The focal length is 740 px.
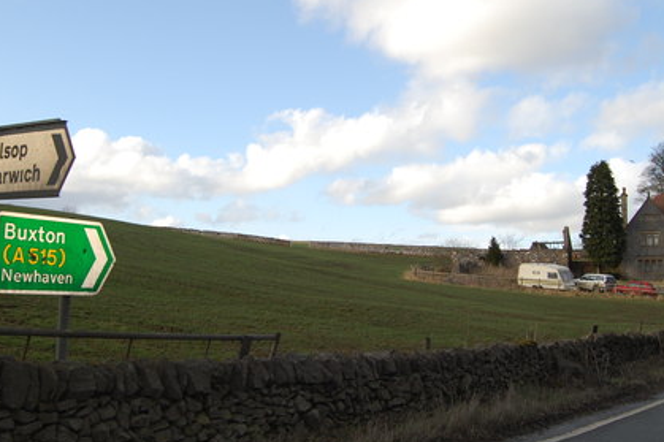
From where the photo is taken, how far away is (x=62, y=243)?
6775 mm

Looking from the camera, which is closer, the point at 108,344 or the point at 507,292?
the point at 108,344

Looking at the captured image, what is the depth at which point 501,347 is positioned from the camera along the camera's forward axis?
12.3 m

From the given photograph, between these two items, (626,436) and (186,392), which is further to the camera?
(626,436)

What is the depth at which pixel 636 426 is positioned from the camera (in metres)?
10.1

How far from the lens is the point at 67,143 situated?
6.33 metres

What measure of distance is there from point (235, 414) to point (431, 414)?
3227mm

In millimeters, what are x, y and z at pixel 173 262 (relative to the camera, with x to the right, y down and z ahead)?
(-8744, 2269, 40939)

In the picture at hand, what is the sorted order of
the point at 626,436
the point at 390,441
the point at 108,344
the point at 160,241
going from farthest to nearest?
the point at 160,241, the point at 108,344, the point at 626,436, the point at 390,441

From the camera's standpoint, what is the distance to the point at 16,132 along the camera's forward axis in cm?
654

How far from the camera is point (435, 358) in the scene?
1056 centimetres

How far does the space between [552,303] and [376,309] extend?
20.8m

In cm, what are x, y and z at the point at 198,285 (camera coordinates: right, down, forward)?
(-570, 277, 3178)

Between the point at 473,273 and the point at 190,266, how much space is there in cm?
3103

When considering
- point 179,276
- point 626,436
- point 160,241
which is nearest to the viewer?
point 626,436

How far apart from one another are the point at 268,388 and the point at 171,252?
39.8 meters

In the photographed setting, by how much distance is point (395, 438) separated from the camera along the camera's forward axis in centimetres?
813

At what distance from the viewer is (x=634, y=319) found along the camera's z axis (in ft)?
129

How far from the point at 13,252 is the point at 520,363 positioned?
8.95 metres

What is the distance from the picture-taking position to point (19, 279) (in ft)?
21.1

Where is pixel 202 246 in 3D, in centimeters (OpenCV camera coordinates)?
(-984, 191, 5617)

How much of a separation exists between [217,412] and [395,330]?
18.1 m
